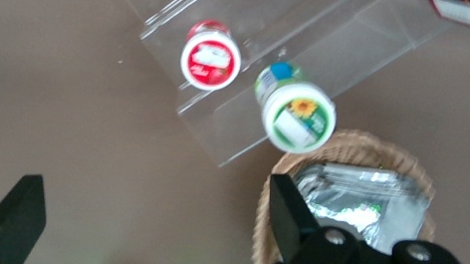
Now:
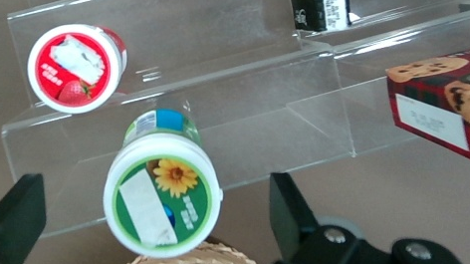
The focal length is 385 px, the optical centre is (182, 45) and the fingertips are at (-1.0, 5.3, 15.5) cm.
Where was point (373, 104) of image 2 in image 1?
[419, 7]
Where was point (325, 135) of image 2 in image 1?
[389, 41]
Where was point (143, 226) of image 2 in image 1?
[294, 139]
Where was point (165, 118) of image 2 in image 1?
[278, 71]
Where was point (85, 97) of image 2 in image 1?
[223, 76]
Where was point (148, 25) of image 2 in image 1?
[236, 6]
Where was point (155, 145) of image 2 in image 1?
[285, 95]
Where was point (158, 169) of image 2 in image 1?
[292, 107]
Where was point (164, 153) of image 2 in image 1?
[292, 98]
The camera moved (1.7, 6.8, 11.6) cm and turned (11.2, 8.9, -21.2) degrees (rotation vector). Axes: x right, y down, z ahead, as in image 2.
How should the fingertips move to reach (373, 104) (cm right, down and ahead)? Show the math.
In image 1: (419, 7)
Lens distortion: small
Without the rotation = (419, 7) rotated by (-11.2, -8.9, 21.2) degrees = (332, 154)
Shift in y = 154 - 104 = 50 px
Pixels from centre = 154 - 45 = 109 px
Depth = (focal length · move down - pixels from centre · move ahead) / shift = (385 · 6.8 - 109 · 11.6) / 50 = (2618 - 1264.4) / 50 = 1353.6 / 50 = 27.1 cm
Right of the camera = (x - centre x) · depth / focal length = (373 - 182) · 27.1 / 385 = 13.4 cm
Down from the camera = (y - centre y) · depth / focal length = (104 - 45) · 27.1 / 385 = 4.2 cm
Offset = (right, down, depth) - fingertips = (13.4, 4.2, 27.1) - (-1.0, 5.3, 15.5) = (14.4, -1.1, 11.6) cm
Would closing now pinch that exact spot? no
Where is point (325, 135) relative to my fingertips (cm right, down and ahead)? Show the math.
In image 1: (389, 41)
Lens distortion: small
Without the rotation = (389, 41) rotated by (-11.2, -8.9, 21.2) degrees = (299, 176)
Shift in y = 176 - 135 = 41 px
Pixels from centre = 176 - 45 = 131 px
Depth = (focal length · move down - pixels from centre · move ahead) / shift = (385 · 6.8 - 131 · 11.6) / 41 = (2618 - 1519.6) / 41 = 1098.4 / 41 = 26.8 cm
Right of the camera = (x - centre x) · depth / focal length = (325 - 182) · 26.8 / 385 = 10.0 cm
Down from the camera = (y - centre y) · depth / focal length = (135 - 45) · 26.8 / 385 = 6.3 cm
Offset = (right, down, depth) - fingertips = (10.0, 6.3, 26.8) - (-1.0, 5.3, 15.5) = (11.0, 1.0, 11.3) cm
Would closing now pinch that exact spot? no
